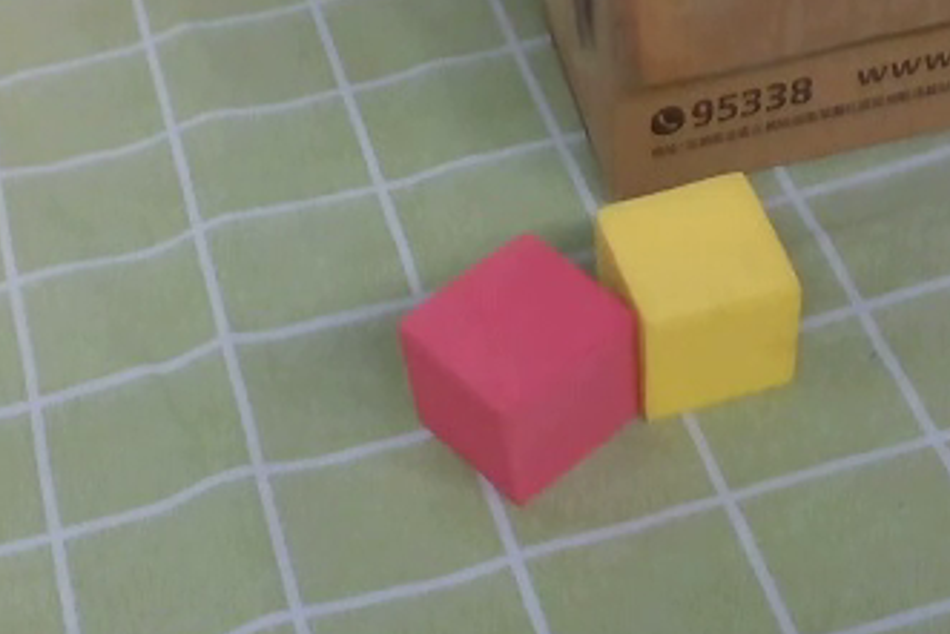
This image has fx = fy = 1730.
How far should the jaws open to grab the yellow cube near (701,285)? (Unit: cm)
3.7 centimeters
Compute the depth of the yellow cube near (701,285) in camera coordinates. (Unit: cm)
39.0 centimeters
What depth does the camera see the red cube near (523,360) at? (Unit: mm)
382 millimeters
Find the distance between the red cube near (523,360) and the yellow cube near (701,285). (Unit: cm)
4.5 centimeters
